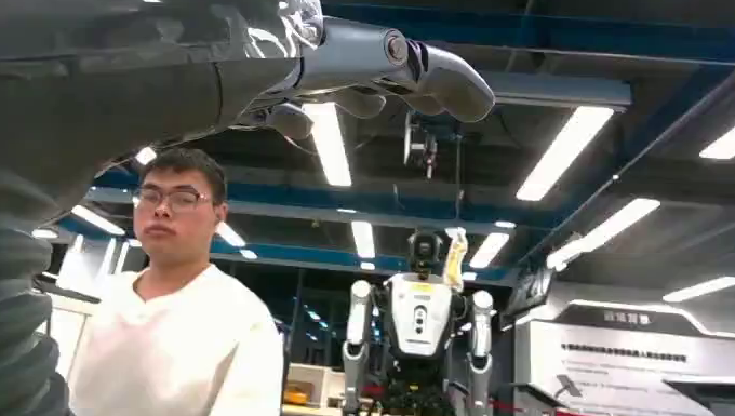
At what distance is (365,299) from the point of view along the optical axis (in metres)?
1.97

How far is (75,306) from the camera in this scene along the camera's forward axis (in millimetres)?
612

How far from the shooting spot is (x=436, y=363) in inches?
74.16

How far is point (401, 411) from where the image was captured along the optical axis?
1850mm

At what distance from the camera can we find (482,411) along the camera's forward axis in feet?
5.92

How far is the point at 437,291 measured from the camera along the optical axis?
6.293ft

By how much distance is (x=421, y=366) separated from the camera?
1.87m

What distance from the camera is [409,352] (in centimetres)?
182.7
